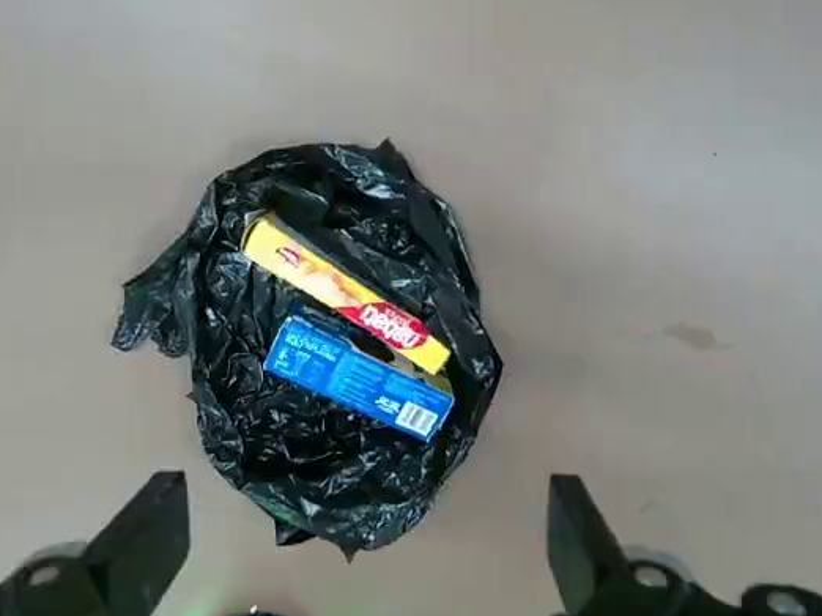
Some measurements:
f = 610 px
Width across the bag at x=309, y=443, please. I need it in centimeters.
33.1 cm
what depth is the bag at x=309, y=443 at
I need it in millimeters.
637 mm
